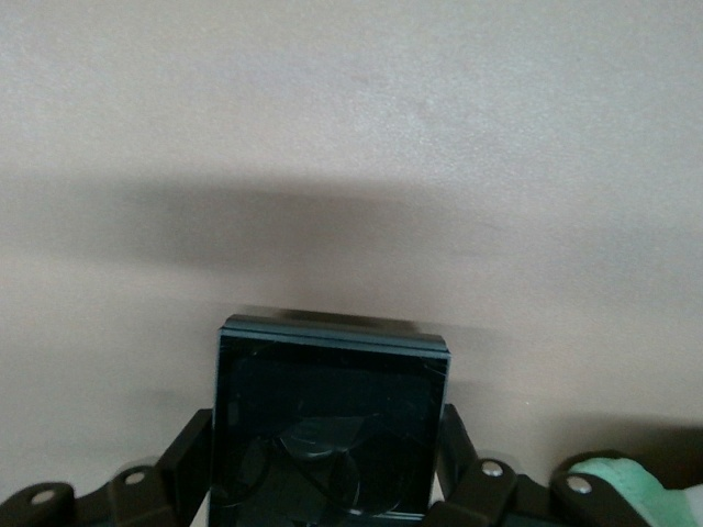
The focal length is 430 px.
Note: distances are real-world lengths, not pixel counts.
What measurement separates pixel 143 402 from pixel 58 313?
0.046 metres

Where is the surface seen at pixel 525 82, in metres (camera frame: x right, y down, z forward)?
(0.056, -0.059, 0.137)

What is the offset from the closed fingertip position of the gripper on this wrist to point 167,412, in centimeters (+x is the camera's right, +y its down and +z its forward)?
(-6.2, -0.2, 0.1)

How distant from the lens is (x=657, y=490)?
14.7 centimetres

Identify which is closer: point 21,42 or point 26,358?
point 21,42

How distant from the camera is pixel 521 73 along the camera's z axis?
0.449 ft

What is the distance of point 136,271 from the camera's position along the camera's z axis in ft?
0.501

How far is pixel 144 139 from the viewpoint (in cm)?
14.3

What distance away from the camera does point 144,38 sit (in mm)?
136

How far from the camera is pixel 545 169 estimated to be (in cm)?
14.4

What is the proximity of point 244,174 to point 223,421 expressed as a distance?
82mm

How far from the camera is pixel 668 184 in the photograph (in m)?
0.144

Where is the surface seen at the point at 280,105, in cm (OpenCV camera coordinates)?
(-2.4, -5.3, 14.0)

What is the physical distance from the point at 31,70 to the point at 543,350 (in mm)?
201

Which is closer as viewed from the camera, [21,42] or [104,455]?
[21,42]

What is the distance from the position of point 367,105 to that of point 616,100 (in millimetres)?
82

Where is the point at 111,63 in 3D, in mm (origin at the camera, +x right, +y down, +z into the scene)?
(-79, -66, 137)

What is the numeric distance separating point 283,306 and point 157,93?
3.29 inches

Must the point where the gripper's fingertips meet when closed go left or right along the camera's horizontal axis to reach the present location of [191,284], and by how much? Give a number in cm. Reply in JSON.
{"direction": "left", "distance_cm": 4.8}

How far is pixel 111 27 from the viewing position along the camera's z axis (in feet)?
0.443

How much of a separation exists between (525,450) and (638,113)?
12.9 cm

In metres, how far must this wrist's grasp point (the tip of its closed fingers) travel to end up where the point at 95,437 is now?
0.093

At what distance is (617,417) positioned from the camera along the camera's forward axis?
0.163 metres

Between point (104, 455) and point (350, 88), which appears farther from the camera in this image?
point (104, 455)

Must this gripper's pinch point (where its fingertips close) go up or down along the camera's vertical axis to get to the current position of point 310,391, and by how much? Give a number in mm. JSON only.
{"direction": "up", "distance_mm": 20}
